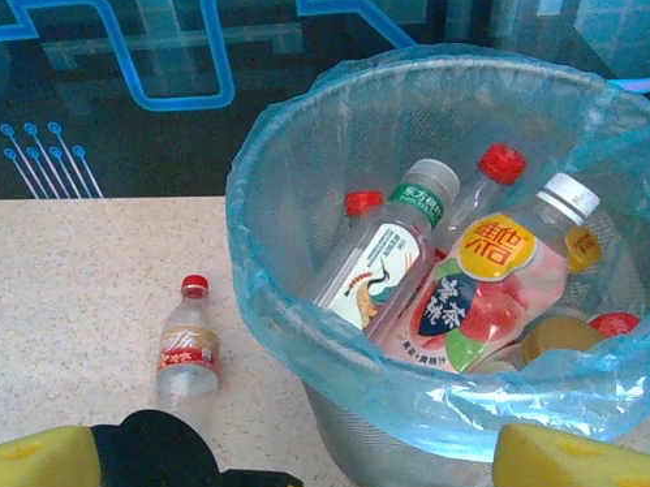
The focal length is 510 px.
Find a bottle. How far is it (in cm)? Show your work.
Pixel: (384, 250)
Edges: (361, 219), (426, 268)
Size in pixels = √((426 − 361)² + (268 − 219)²) = 81 px
Physical size ≈ 5.5 cm
Depth = focal length × physical size ÷ size in pixels = 510 × 5.5 ÷ 81 = 34.6 cm
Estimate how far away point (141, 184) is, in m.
0.739
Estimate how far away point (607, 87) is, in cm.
31.5
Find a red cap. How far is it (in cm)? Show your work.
Pixel: (503, 164)
Edges: (486, 151), (519, 176)
Size in pixels = √((519 − 486)² + (176 − 151)²) = 41 px
Physical size ≈ 3.0 cm
Depth = focal length × physical size ÷ size in pixels = 510 × 3.0 ÷ 41 = 37.3 cm
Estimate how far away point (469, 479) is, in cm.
33.0
